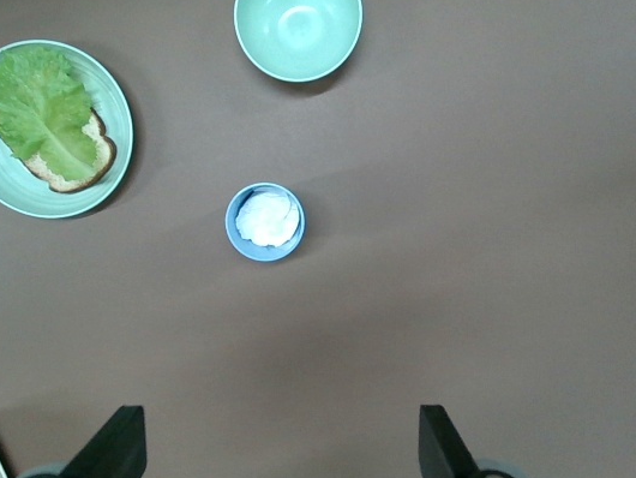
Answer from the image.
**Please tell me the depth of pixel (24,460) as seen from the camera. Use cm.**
60.4 cm, roughly.

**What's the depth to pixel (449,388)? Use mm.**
About 598 mm.

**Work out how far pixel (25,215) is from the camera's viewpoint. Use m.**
Maybe 0.562 m.

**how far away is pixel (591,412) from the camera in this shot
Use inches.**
The camera is 23.8 in from pixel (591,412).

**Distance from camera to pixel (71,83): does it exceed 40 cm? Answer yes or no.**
Yes

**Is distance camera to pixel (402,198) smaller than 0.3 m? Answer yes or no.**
No

